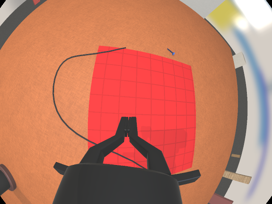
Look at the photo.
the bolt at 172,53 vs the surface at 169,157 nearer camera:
the surface at 169,157
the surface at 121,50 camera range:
9 inches
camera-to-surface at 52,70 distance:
7 inches
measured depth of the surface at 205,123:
10 inches
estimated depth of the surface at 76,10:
8 inches
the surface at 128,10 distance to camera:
10 inches
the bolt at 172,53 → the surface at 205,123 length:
9 inches
